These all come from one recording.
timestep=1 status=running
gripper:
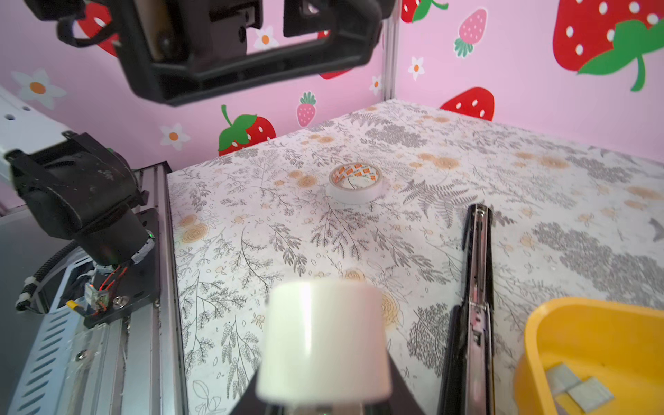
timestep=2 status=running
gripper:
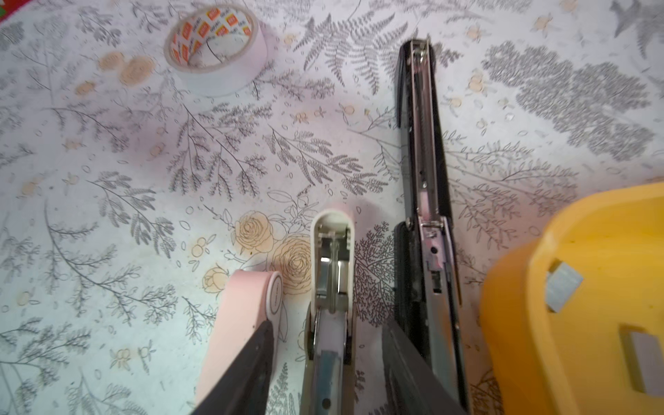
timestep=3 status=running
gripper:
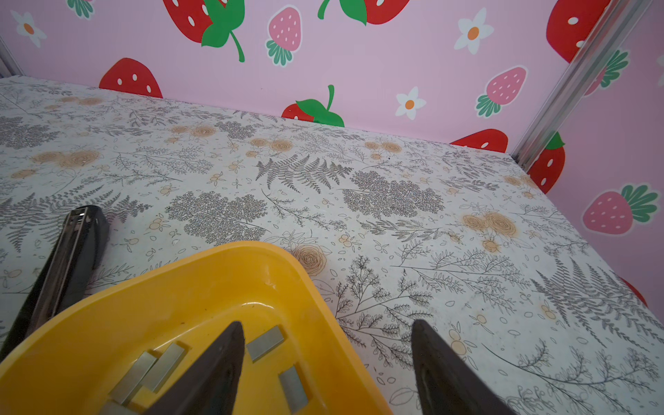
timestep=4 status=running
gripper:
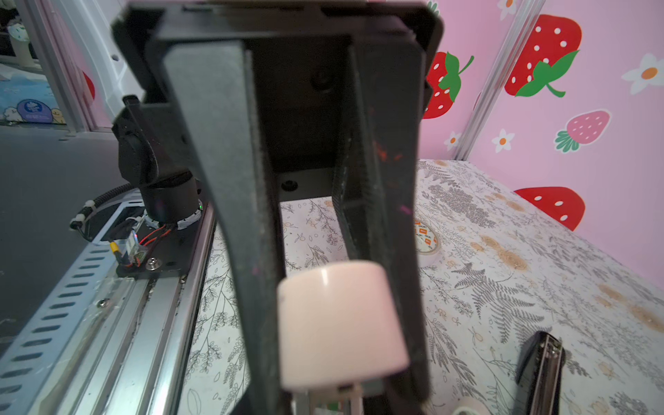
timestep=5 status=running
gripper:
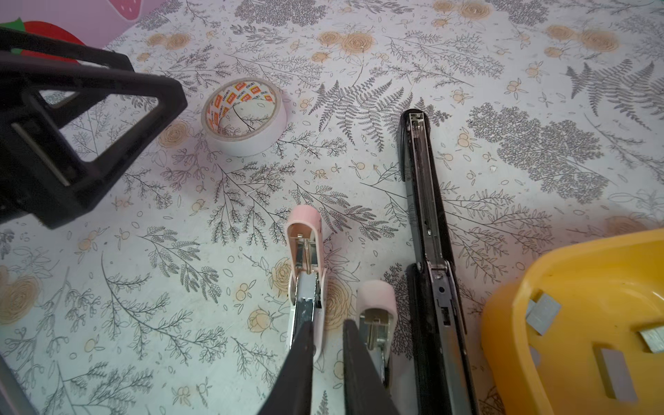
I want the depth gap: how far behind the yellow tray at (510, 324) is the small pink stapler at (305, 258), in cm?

5 cm

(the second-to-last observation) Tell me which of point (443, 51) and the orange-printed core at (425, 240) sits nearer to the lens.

The orange-printed core at (425, 240)

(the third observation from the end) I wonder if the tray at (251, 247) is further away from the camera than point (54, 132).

No

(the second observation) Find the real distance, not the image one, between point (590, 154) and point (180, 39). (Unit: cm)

36 cm

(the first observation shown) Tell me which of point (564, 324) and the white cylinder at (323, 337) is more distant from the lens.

Point (564, 324)

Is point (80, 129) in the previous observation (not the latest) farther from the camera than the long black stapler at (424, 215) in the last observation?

Yes

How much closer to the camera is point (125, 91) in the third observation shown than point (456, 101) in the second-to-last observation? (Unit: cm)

14 cm

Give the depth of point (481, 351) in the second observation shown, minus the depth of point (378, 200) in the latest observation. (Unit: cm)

-9 cm

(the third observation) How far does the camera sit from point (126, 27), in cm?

48 cm

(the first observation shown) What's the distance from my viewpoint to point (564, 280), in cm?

24 cm

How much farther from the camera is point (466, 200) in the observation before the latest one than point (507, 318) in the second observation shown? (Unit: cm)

44 cm

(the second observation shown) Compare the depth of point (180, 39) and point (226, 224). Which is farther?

Point (180, 39)

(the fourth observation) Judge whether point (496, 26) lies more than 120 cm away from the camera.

No

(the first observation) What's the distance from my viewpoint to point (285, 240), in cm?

33 cm

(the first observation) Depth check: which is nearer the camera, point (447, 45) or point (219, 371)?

Point (219, 371)

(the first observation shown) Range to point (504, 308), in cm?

23 cm

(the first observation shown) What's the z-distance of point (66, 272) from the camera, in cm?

32 cm

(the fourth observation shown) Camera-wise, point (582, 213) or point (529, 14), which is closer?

Point (582, 213)

